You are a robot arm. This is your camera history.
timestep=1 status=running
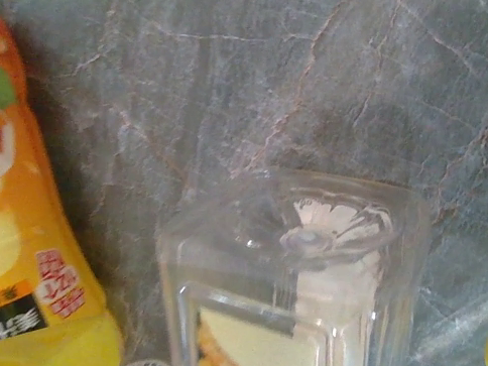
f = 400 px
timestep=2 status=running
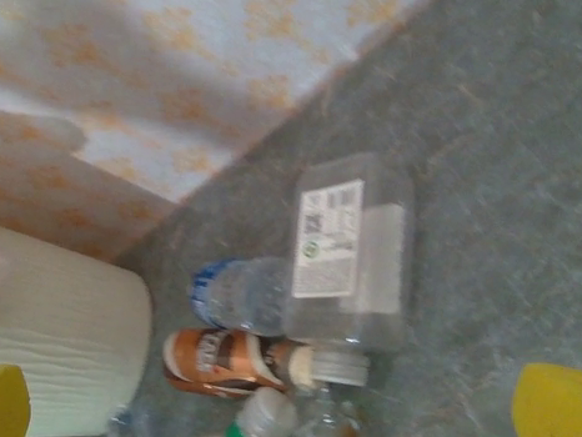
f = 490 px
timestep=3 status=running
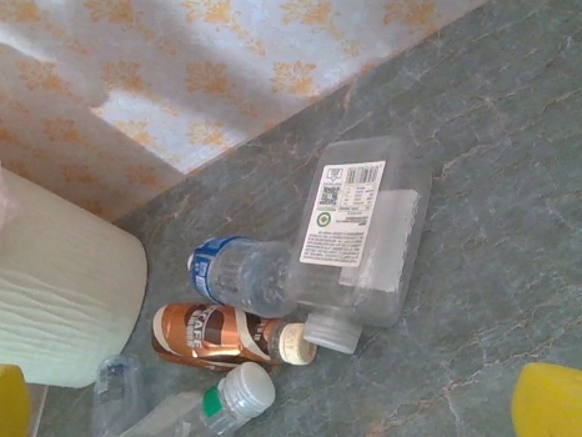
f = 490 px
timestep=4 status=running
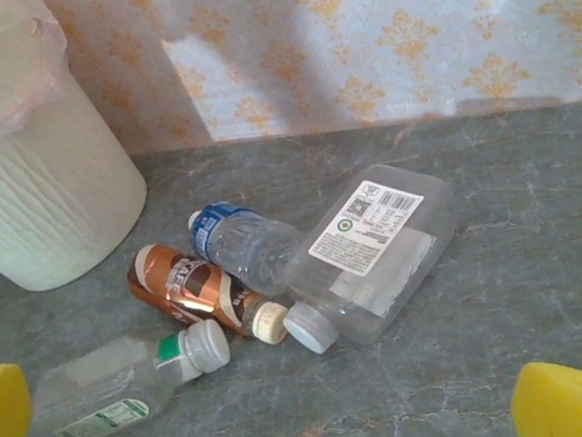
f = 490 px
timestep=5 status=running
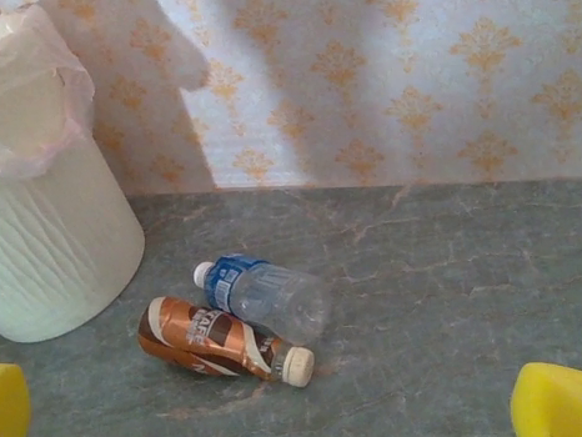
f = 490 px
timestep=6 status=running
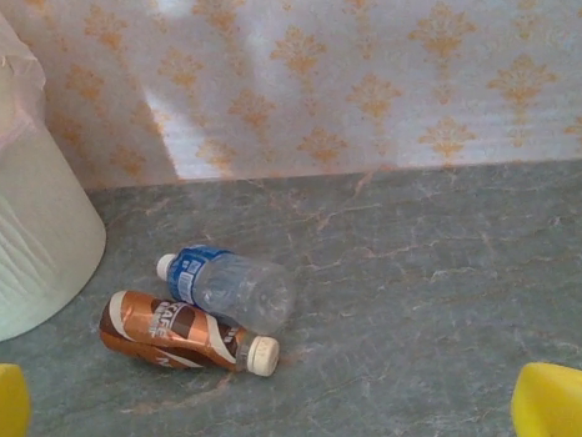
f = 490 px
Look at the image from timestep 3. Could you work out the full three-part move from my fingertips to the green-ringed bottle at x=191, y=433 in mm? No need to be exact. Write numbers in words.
sixty-two millimetres left; two hundred sixty-three millimetres down; two hundred millimetres forward
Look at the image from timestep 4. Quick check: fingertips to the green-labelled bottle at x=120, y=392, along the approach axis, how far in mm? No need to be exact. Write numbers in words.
two hundred eight millimetres
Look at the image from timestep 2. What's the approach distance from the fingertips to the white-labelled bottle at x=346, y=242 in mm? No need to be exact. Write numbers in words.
two hundred thirty-one millimetres
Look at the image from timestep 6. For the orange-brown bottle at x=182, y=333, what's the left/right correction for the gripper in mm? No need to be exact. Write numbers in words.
seventy-five millimetres left
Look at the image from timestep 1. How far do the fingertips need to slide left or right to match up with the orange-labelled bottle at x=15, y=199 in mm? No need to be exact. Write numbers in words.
ninety-eight millimetres left
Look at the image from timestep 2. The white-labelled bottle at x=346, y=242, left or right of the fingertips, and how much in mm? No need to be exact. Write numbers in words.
fifty-five millimetres right
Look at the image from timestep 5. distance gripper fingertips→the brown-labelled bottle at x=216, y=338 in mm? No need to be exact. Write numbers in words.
three hundred fifty-one millimetres
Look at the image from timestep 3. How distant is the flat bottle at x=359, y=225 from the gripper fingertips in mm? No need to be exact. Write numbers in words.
two hundred seventy-three millimetres
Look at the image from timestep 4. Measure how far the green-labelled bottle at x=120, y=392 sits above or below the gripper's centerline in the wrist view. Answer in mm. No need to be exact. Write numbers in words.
two hundred twenty-seven millimetres down
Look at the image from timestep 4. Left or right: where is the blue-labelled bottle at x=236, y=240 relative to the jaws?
left
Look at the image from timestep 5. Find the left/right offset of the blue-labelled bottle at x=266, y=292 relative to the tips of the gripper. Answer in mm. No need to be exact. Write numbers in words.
two millimetres left
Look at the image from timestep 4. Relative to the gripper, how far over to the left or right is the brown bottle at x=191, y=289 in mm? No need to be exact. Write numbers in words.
sixty-seven millimetres left
